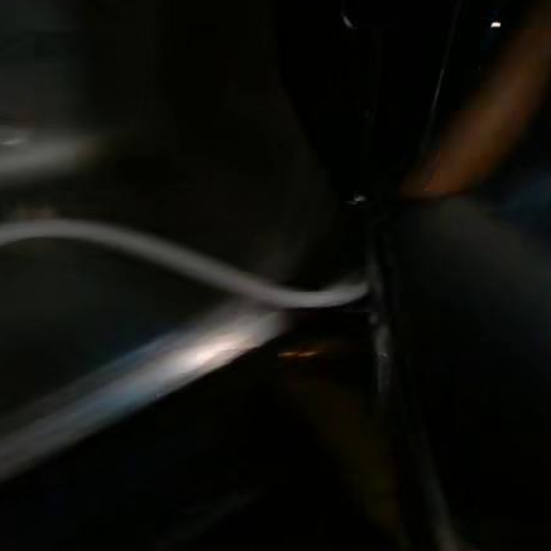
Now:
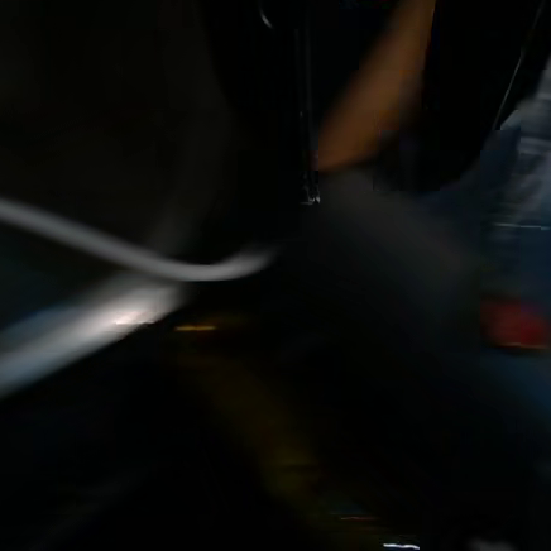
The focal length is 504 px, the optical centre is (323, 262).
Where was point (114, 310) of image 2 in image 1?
[224, 335]
